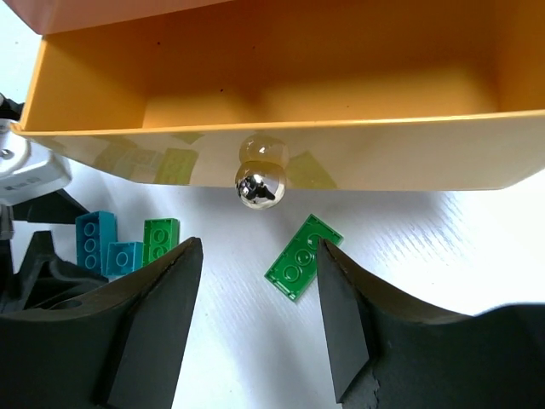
How far away does the open orange drawer @ 409,153 sit from the point where this was shot, in cm? Tell me briefly.
=> I'd say 12.2 cm.
Compare the point at 114,124 with the point at 456,172: which one is closer to the camera? Tell me briefly.
=> The point at 456,172 is nearer the lens.
What is the depth value of the point at 48,195, in cm? Tell me briefly.
=> Looks like 30.1 cm.
